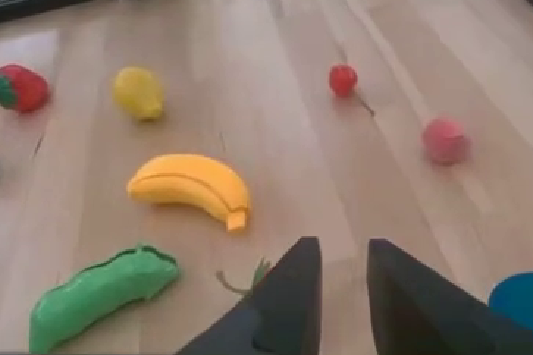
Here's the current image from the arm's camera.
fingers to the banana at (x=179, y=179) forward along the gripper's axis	0.214 m
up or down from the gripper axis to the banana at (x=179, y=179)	down
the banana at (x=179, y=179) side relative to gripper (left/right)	left
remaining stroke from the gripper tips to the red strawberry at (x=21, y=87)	0.354 m
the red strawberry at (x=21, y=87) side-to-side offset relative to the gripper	left by 0.270 m
